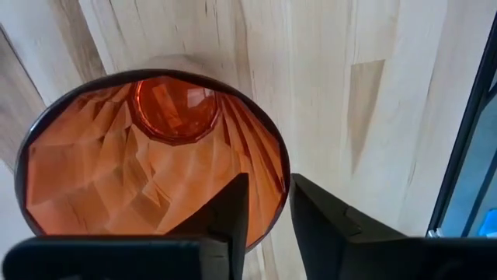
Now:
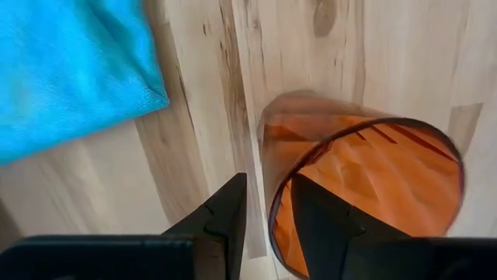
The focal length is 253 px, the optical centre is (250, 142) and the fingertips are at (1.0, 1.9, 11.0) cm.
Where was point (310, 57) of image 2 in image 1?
[172, 1]
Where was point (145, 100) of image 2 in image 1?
out of view
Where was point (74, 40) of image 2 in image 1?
out of view
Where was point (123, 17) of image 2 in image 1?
out of view
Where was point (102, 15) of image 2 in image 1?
out of view
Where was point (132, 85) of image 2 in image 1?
out of view
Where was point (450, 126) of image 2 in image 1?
[351, 86]
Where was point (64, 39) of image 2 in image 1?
out of view
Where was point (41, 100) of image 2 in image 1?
out of view
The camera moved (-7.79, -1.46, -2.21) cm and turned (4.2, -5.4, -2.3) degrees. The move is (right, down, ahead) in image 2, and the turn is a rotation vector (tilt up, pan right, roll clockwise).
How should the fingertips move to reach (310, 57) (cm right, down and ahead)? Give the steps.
In image 1: (172, 1)
Lens distortion: small
Corrected for the turn = (172, 1) rotated by (-4.2, 5.4, 2.3) degrees = (205, 25)
Shift in x = 205 − 310 = -105 px
Pixels from centre = 205 − 250 = -45 px
Depth = (focal length × move right − pixels from centre × move ahead) ÷ shift = (253 × (-7.79) − (-45) × (-2.21)) ÷ (-105) = (-1970.87 − 99.45) ÷ (-105) = -2070.32 ÷ (-105) = 19.7 cm
Right of the camera = (x − centre x) × depth ÷ focal length = (310 − 250) × 19.7 ÷ 253 = 4.7 cm
Down from the camera = (y − centre y) × depth ÷ focal length = (57 − 142) × 19.7 ÷ 253 = -6.6 cm
Offset = (right, down, depth) − fingertips = (4.7, -6.6, 19.7) − (1.0, 1.9, 11.0) = (3.7, -8.5, 8.7) cm
Would the fingertips close on that exact spot? no
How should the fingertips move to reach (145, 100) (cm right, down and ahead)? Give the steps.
In image 1: out of view, so can't triangulate
Estimated depth ≈ 17.5 cm
Right of the camera = (x − centre x) × depth ÷ focal length = (145 − 250) × 17.5 ÷ 253 = -7.3 cm
Down from the camera = (y − centre y) × depth ÷ focal length = (100 − 142) × 17.5 ÷ 253 = -2.9 cm
Offset = (right, down, depth) − fingertips = (-7.3, -2.9, 17.5) − (1.0, 1.9, 11.0) = (-8.3, -4.8, 6.5) cm
Would the fingertips close on that exact spot? no
